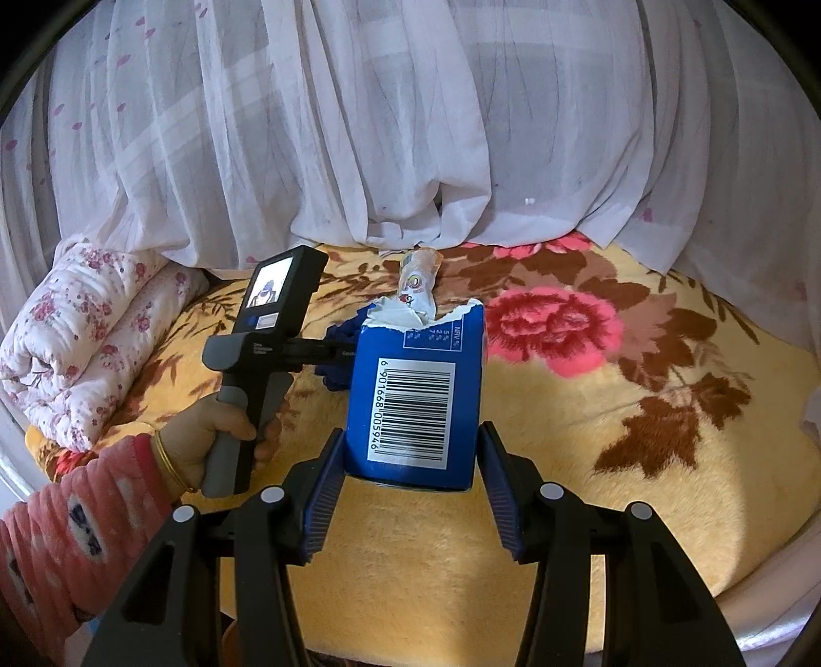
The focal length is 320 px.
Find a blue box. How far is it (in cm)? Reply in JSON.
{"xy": [417, 380], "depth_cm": 11.0}
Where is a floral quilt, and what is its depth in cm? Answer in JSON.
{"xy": [634, 385], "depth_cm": 26.9}
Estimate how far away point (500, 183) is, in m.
0.49
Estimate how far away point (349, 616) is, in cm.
15.1
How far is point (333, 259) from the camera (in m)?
0.62
